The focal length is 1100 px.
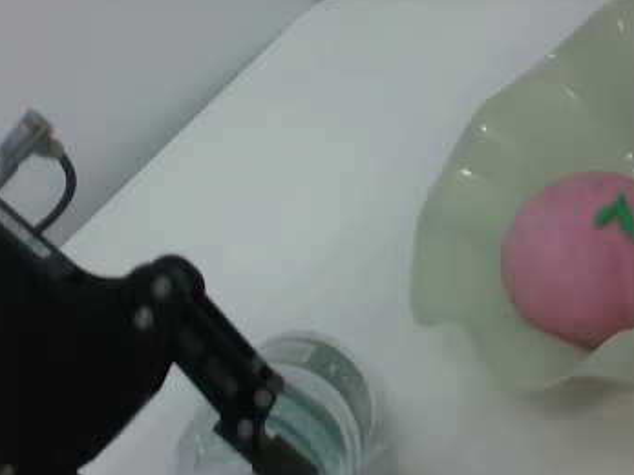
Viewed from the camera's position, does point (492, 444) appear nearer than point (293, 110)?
Yes

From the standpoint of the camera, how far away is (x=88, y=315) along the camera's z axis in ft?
1.02

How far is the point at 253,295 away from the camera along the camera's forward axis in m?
0.61

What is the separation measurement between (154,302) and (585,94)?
24.6cm

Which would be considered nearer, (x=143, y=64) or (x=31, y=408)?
(x=31, y=408)

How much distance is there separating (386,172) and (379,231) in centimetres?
5.3

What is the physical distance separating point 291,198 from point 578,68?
23.6 cm

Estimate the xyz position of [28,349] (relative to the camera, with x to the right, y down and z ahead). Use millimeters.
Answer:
(-81, 32, 314)

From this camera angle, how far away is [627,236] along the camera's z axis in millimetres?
385

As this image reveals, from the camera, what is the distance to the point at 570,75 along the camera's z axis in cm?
48.1

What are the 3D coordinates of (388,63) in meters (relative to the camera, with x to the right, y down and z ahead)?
(0.047, -0.116, 0.730)

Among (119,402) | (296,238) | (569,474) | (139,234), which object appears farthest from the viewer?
(139,234)

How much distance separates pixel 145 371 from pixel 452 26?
45.6 centimetres

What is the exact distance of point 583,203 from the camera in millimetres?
395

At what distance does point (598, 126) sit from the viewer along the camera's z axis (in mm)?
478

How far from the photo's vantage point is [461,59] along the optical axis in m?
0.67

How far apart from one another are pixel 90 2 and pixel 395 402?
0.48 m

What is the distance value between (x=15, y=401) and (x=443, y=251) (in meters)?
0.19

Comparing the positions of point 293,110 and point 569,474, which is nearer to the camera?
point 569,474

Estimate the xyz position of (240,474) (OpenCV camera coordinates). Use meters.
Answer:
(-0.022, 0.069, 0.326)

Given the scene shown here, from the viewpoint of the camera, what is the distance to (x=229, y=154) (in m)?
0.78

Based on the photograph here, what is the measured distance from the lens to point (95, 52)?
2.762ft

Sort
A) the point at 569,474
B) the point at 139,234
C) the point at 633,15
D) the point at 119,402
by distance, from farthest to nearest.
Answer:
the point at 139,234 → the point at 633,15 → the point at 569,474 → the point at 119,402
